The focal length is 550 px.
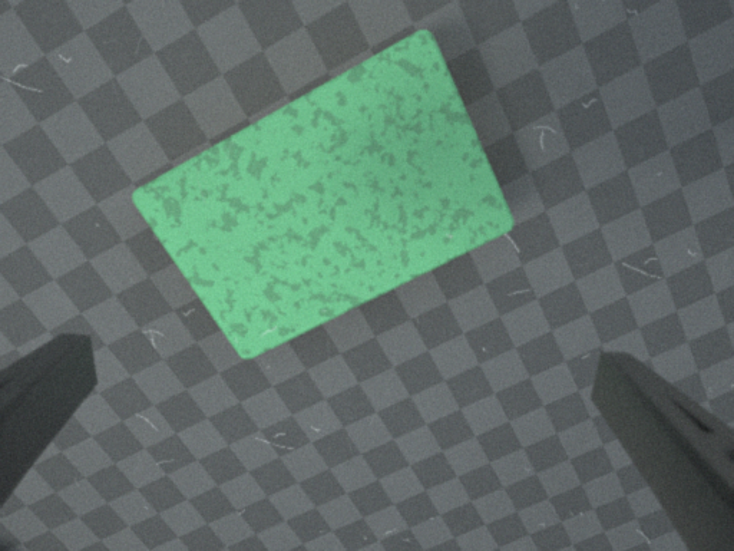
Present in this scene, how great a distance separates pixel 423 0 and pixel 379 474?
7.90 inches

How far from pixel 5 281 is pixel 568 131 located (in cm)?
22.7

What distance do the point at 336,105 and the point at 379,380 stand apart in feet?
0.40

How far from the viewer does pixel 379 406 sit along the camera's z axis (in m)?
0.24

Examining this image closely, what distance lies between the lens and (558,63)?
19.6 centimetres

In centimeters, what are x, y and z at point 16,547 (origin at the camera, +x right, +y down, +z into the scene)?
(-17.1, 13.2, 26.6)

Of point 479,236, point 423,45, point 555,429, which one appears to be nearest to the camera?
point 423,45

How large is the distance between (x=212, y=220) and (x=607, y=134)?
14.7cm

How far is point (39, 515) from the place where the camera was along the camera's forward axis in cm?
26.0

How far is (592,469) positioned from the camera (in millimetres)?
260

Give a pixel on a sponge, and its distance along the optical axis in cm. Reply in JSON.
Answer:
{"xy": [330, 200], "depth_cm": 17.6}

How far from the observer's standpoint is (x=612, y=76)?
0.20 meters

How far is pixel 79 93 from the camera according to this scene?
7.67 inches

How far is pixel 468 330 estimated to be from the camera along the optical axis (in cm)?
23.2

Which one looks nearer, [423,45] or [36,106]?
[423,45]

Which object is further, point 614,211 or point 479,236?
point 614,211

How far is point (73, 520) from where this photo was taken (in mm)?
262

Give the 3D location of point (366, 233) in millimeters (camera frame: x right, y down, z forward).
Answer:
(0, -14, 181)
